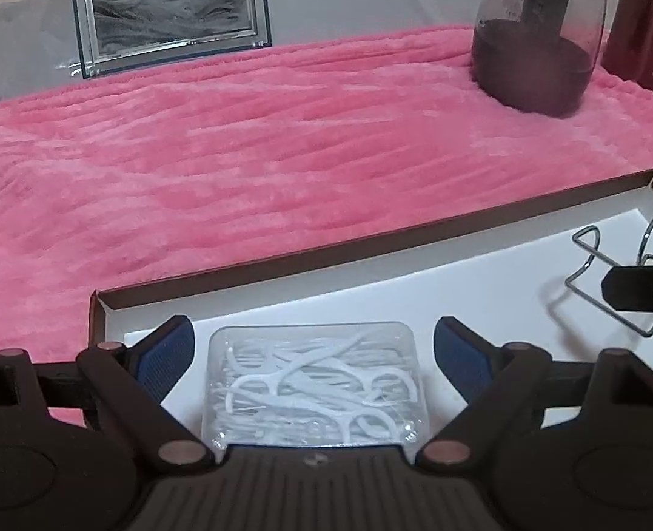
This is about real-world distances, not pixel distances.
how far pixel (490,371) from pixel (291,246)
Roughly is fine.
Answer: Approx. 16 cm.
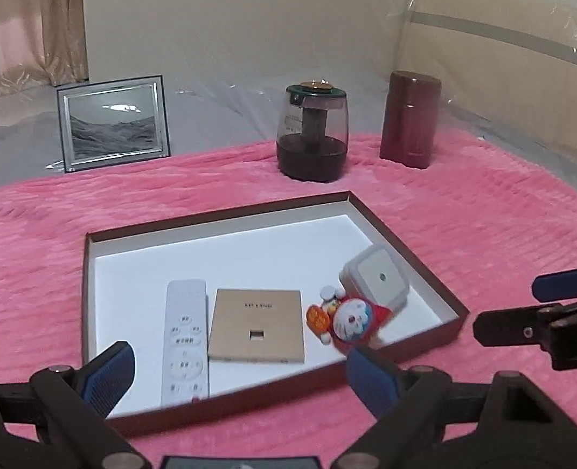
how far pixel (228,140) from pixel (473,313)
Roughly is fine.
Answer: Approx. 62 cm.
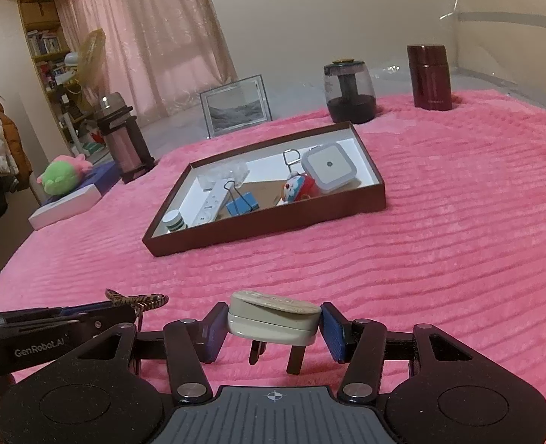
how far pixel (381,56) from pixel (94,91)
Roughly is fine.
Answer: Approx. 221 cm.
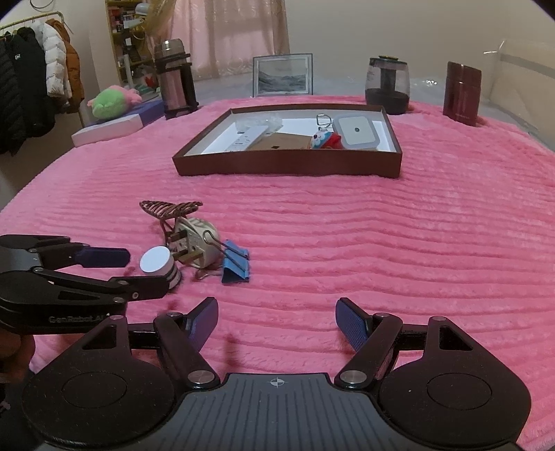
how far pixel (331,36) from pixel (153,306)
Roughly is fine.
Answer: Approx. 145 cm.
